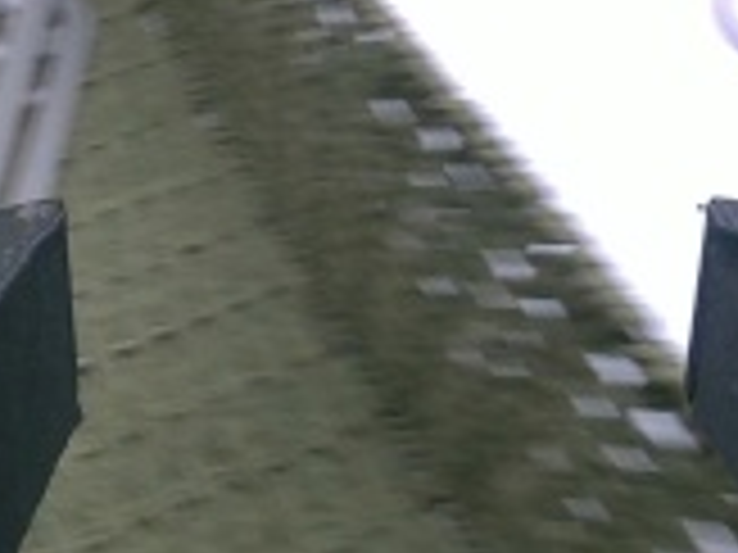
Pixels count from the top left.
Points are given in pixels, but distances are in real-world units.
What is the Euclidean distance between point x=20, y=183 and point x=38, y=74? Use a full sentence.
The segment joining point x=20, y=183 and point x=38, y=74 has a length of 0.045 meters.
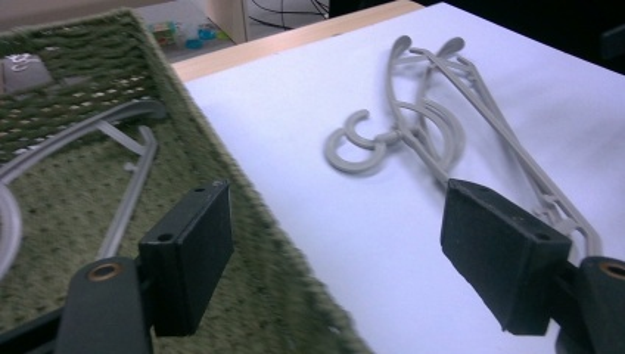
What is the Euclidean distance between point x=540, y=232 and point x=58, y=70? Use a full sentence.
The segment joining point x=540, y=232 and point x=58, y=70 has a length of 0.389 meters.
